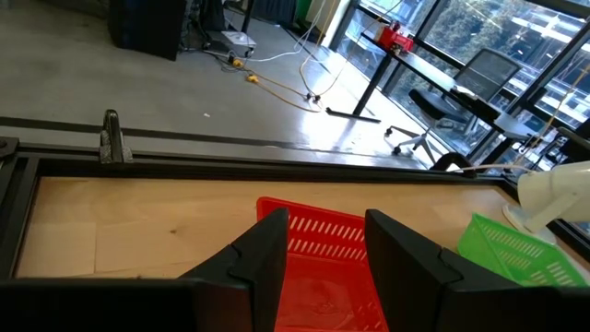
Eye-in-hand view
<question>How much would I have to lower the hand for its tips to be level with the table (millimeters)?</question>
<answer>167 mm</answer>
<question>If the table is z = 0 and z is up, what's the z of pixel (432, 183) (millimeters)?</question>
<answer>0 mm</answer>
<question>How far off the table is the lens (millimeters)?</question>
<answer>241 mm</answer>
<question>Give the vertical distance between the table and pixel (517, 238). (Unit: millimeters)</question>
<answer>54 mm</answer>
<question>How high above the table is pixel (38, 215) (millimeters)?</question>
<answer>0 mm</answer>
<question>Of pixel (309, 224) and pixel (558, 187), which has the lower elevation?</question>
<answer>pixel (309, 224)</answer>
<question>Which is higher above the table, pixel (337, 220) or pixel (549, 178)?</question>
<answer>pixel (549, 178)</answer>
